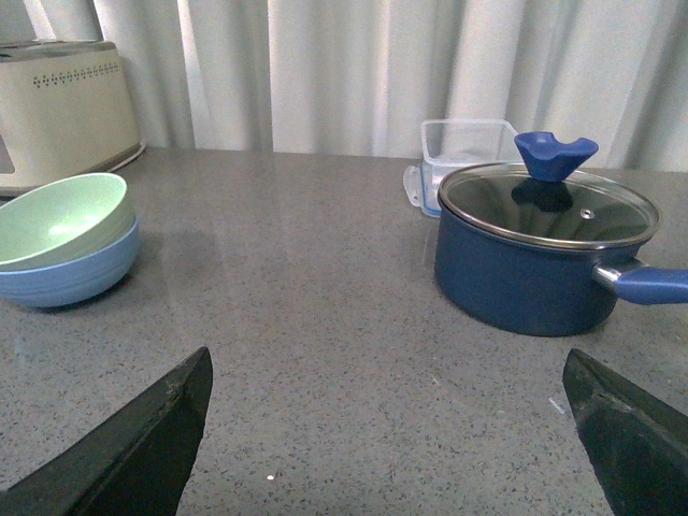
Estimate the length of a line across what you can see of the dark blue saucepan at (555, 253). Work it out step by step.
Real span: about 16.8 cm
Endpoints: (521, 135), (578, 332)
Apparent span = sqrt((578 - 521)^2 + (332 - 135)^2) = 205 px
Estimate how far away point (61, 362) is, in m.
0.321
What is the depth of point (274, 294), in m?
0.399
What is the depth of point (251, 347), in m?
0.335
